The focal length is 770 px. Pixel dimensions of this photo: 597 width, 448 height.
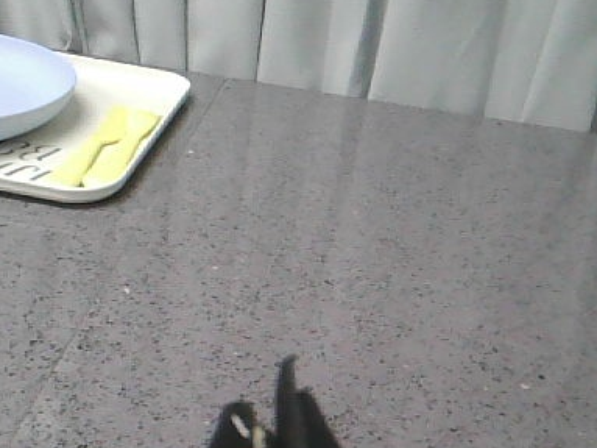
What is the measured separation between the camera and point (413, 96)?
2.506 feet

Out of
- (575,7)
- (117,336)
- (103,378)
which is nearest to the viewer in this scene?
(103,378)

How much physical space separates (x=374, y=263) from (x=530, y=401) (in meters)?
0.135

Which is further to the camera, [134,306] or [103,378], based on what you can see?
[134,306]

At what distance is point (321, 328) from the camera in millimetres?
409

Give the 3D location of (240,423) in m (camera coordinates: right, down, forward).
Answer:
(-0.008, 0.028, 0.106)

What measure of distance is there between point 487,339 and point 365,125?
0.318 meters

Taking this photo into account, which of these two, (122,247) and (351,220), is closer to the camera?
(122,247)

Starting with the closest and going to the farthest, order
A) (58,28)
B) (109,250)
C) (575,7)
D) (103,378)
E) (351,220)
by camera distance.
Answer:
(103,378)
(109,250)
(351,220)
(575,7)
(58,28)

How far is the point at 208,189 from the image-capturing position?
537mm

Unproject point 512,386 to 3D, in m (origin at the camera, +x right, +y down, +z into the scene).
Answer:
(0.107, 0.081, 0.390)

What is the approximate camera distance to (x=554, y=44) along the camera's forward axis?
28.59 inches

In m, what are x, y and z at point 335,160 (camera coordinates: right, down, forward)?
(0.030, -0.051, 0.620)

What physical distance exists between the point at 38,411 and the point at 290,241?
0.687 ft

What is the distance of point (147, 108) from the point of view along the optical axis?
0.641 metres

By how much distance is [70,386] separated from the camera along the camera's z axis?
0.339m

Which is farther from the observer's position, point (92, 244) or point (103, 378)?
point (92, 244)

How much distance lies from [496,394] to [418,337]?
51mm

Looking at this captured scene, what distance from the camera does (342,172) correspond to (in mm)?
600

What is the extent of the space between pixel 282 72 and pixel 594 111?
0.303 m

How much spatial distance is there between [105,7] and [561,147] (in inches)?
17.72

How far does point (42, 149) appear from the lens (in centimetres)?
54.9

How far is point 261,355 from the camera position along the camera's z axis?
1.248ft
